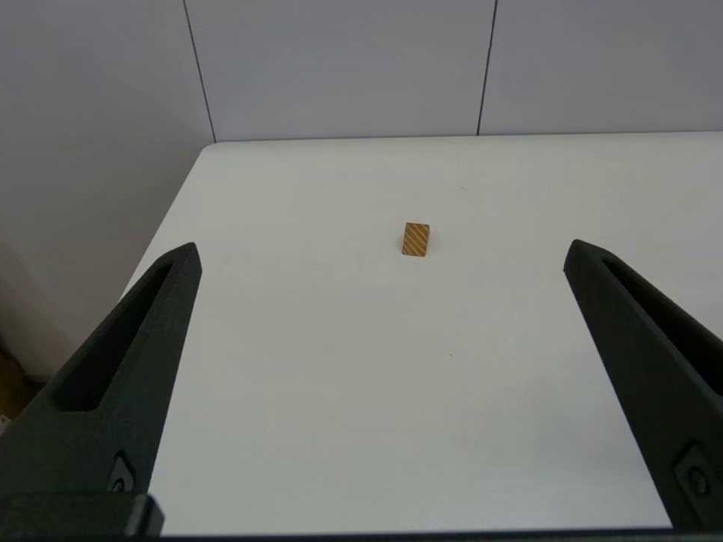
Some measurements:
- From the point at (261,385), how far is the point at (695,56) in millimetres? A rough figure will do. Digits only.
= 730
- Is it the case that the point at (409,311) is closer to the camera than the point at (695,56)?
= yes
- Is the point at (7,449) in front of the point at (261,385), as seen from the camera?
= yes
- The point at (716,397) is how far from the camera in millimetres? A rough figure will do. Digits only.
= 75
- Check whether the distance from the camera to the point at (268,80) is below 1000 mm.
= yes
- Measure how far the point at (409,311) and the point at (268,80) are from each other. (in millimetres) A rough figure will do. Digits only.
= 426
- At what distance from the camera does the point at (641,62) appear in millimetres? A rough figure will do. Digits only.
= 683
